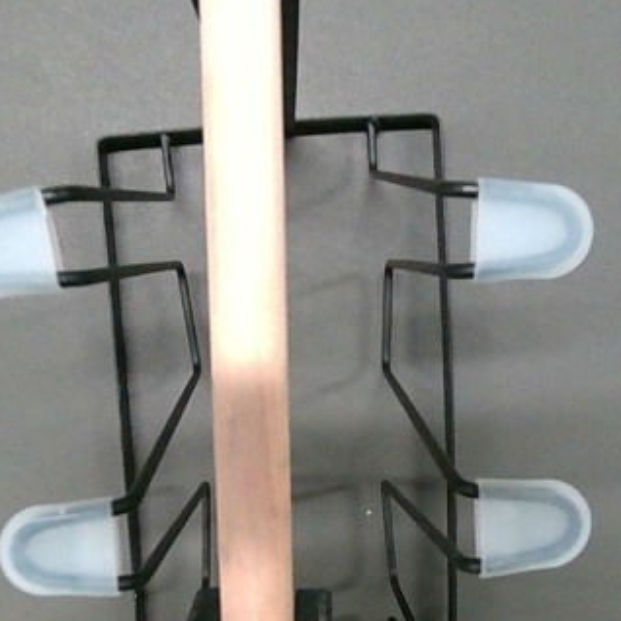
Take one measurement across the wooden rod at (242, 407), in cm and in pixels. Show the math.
True size ≈ 1.3 cm
Opposite edges: (213, 408), (287, 406)
Apparent size = sqrt((287 - 213)^2 + (408 - 406)^2) = 74 px
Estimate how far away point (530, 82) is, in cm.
29.5
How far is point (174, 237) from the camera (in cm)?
29.7
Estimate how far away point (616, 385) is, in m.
0.311
